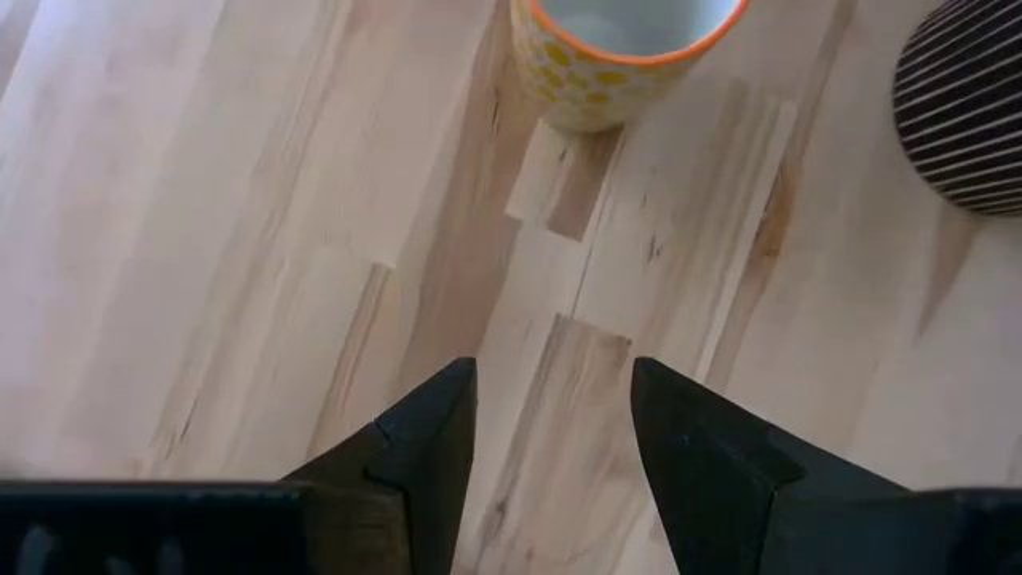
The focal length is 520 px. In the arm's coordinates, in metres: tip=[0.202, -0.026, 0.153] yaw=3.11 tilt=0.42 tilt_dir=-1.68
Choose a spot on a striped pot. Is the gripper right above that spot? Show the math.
Striped pot: pixel (960, 64)
Going straight down, the gripper lands at: (525, 348)
Gap right in the picture ≈ 0.207 m
Gap up in the picture ≈ 0.135 m
Picture right, in the arm's axes = (cos(yaw), sin(yaw)) = (cos(3.11), sin(3.11)) = (-1.000, 0.032)
Picture up, in the arm's axes = (-sin(yaw), cos(yaw)) = (-0.032, -1.000)
Move = gap right · picture right + gap up · picture up = 0.207 · (-1.000, 0.032) + 0.135 · (-0.032, -1.000) = (-0.211, -0.128) m
Goal = tip + move = (0.202, -0.026) + (-0.211, -0.128) = (-0.009, -0.154) m
Length of the move = √((-0.211)² + (-0.128)²) = 0.247 m
Lined up (within 0.02 m)? 0.247 ≥ 0.02, so no
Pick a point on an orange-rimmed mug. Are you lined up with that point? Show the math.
Orange-rimmed mug: pixel (577, 45)
Going straight down, the gripper lands at: (525, 348)
Gap right in the picture ≈ 0.013 m
Gap up in the picture ≈ 0.104 m
Picture right, in the arm's axes = (cos(yaw), sin(yaw)) = (cos(3.11), sin(3.11)) = (-1.000, 0.032)
Picture up, in the arm's axes = (-sin(yaw), cos(yaw)) = (-0.032, -1.000)
Move = gap right · picture right + gap up · picture up = 0.013 · (-1.000, 0.032) + 0.104 · (-0.032, -1.000) = (-0.016, -0.104) m
Goal = tip + move = (0.202, -0.026) + (-0.016, -0.104) = (0.186, -0.130) m
Length of the move = √((-0.016)² + (-0.104)²) = 0.105 m
Lined up (within 0.02 m)? 0.105 ≥ 0.02, so no
